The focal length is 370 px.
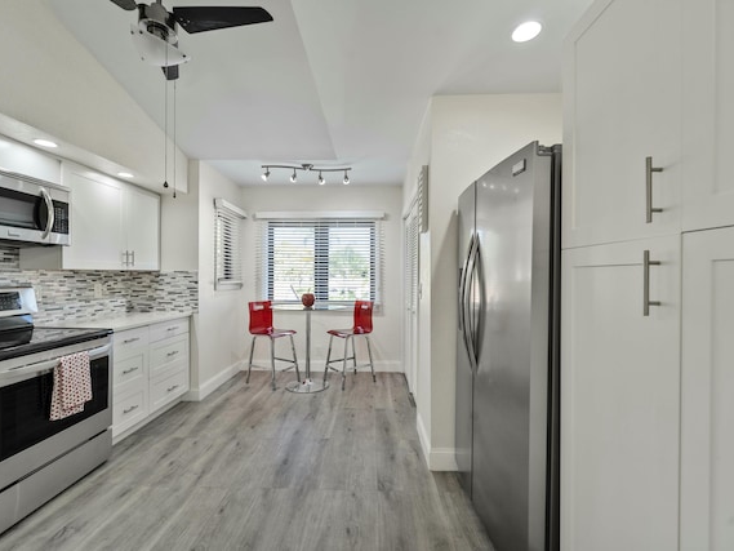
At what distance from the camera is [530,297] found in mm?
1364

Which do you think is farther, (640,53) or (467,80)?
(467,80)

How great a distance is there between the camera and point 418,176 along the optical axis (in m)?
3.01

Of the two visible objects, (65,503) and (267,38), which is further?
(267,38)

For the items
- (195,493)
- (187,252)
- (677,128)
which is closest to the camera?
(677,128)

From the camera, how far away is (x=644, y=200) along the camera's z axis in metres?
0.91

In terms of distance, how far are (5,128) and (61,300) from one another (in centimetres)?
145

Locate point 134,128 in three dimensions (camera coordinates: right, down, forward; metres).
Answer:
(-1.94, -1.23, 3.11)

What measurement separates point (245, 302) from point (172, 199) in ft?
5.55

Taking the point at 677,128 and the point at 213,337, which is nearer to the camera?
the point at 677,128

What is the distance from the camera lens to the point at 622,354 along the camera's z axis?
0.99 m

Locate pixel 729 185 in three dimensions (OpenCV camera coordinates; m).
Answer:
(0.67, -0.17, 0.70)

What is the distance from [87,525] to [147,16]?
99.5 inches

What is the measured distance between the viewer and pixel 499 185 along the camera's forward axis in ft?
5.46

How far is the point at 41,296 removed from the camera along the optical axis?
2860 millimetres

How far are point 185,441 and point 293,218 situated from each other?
9.87 feet

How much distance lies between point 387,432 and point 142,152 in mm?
3131

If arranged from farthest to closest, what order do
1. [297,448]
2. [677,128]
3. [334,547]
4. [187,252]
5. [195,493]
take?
[187,252] → [297,448] → [195,493] → [334,547] → [677,128]

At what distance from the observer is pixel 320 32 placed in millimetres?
1888

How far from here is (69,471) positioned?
2202 mm

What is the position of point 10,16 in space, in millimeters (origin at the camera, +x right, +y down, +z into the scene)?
(-2026, -1475, 2120)

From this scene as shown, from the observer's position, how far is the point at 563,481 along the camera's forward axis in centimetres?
128

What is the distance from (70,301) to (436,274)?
3.03 metres
